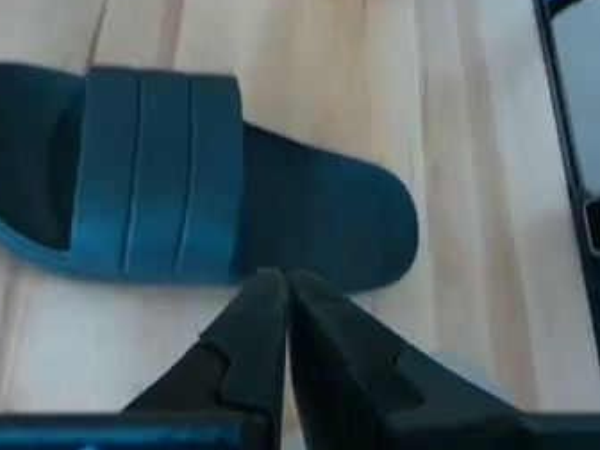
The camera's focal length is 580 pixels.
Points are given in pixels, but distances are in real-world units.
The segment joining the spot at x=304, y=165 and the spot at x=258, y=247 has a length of 5.7 cm.
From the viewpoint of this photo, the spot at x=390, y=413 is 6.0 cm away.
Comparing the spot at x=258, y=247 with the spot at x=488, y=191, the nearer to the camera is the spot at x=258, y=247.
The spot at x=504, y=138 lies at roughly 44.2 cm from the camera.
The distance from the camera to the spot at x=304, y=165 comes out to 30.1 cm.
